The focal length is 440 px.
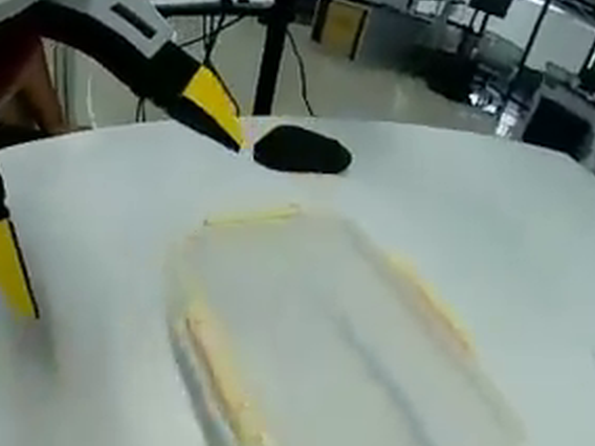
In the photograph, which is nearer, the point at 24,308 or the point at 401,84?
the point at 24,308

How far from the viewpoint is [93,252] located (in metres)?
0.302

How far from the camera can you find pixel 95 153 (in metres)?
0.431

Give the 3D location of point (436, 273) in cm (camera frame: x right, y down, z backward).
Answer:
(11.7, 3.9, -35.7)

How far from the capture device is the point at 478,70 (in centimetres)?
466.1

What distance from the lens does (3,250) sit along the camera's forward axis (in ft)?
0.511

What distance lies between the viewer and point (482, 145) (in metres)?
0.716

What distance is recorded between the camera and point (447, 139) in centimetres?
68.4

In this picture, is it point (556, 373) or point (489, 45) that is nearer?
point (556, 373)

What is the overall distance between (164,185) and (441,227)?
26.7cm

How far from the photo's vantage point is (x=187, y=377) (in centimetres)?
22.7

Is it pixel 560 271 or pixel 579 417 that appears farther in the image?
pixel 560 271

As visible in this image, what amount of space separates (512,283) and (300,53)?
4.552 meters

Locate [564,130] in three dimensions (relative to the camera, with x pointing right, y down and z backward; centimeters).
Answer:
(232.3, -98.5, -340.6)

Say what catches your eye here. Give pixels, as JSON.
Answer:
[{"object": "container", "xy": [336, 380]}]

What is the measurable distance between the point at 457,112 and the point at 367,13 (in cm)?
140.5

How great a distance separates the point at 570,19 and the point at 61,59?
17.150ft

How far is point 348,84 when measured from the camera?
3805 millimetres
